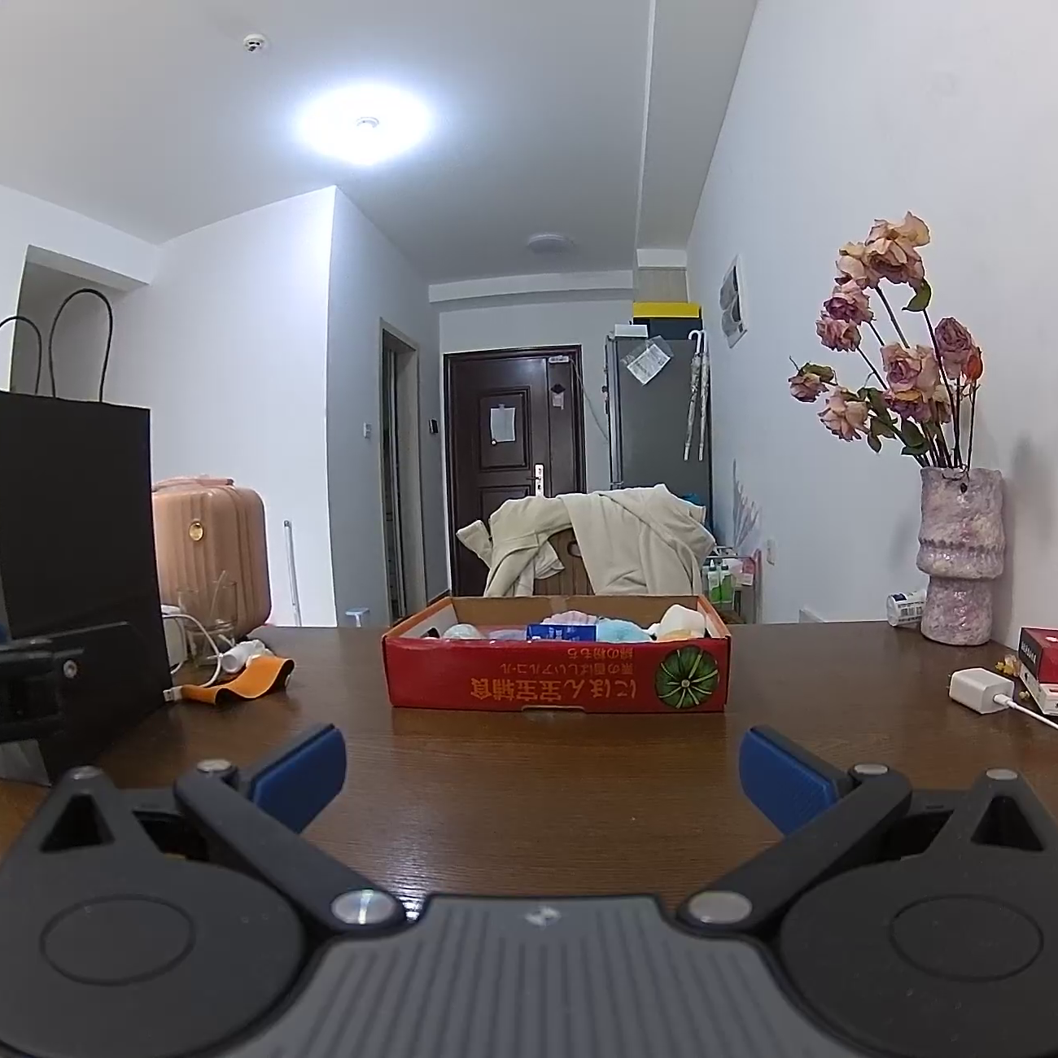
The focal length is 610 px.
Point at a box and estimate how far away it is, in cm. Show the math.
Pixel: (427, 674)
Opposite edges: (383, 654), (729, 654)
Size in pixels = 729 - 383 = 346 px
Real size ≈ 32.2 cm
Distance = focal length · real size / size in pixels = 610 · 32.2 / 346 = 56.8 cm
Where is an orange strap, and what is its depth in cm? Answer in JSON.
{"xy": [264, 674], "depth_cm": 62.8}
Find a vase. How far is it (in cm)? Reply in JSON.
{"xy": [960, 534], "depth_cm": 65.2}
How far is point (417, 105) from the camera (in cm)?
200.3
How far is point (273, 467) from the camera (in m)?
2.938
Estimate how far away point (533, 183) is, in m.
2.881
